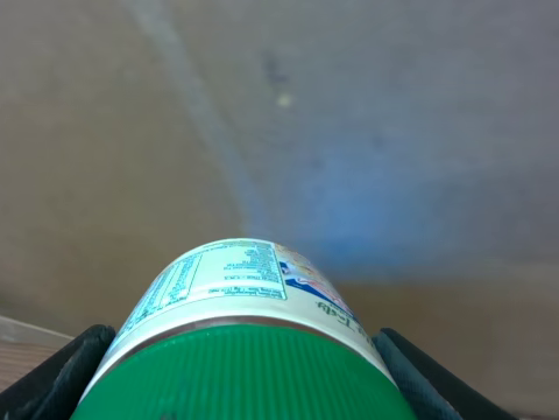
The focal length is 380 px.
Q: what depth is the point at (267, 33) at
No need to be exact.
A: Looks like 132 mm.
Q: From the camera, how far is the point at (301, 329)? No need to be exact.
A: Approximately 76 mm.
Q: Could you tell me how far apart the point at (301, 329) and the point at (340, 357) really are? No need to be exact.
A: approx 9 mm
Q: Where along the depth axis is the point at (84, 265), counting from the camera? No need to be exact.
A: 306 mm from the camera.
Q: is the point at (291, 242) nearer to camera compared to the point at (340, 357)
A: no
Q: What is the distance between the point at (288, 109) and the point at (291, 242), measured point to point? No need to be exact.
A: About 76 mm.
